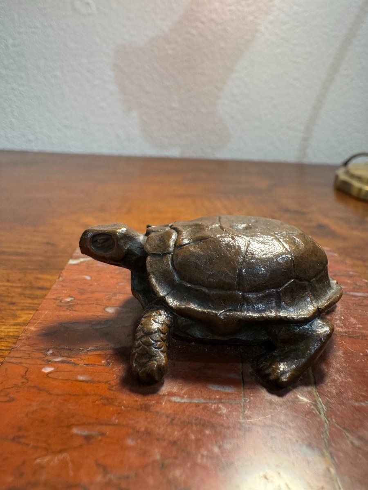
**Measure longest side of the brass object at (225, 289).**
That's around 3.9 inches.

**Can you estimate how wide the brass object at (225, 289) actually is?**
roughly 2.7 inches

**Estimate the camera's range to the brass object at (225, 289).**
Its depth is about 8.2 inches.

